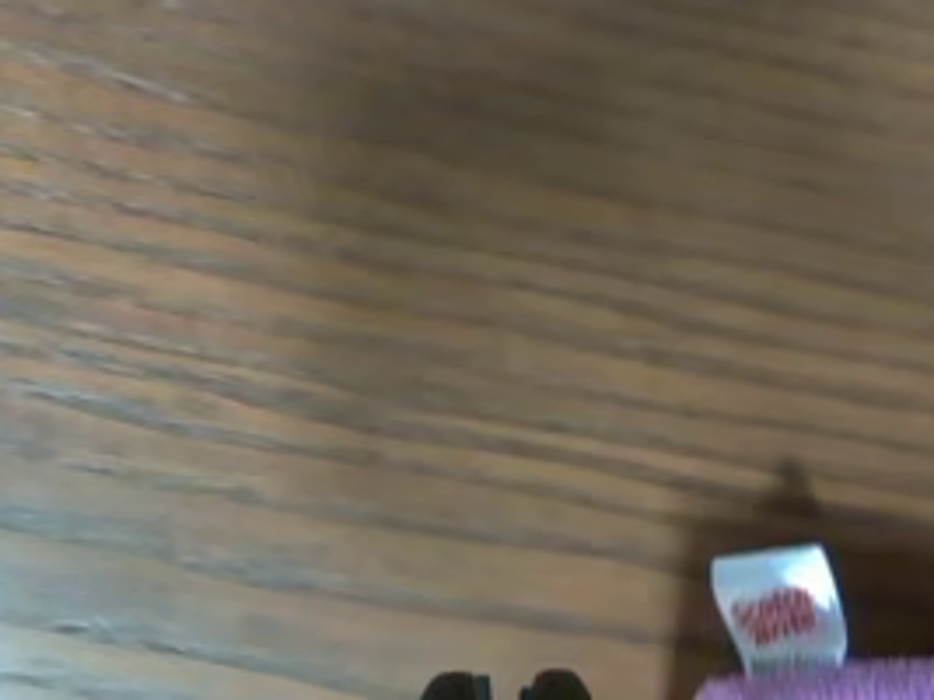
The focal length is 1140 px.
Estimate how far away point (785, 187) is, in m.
0.19
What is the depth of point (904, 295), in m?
0.20
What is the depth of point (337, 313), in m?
0.17
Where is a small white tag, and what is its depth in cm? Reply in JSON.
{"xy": [771, 586], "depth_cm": 18.1}
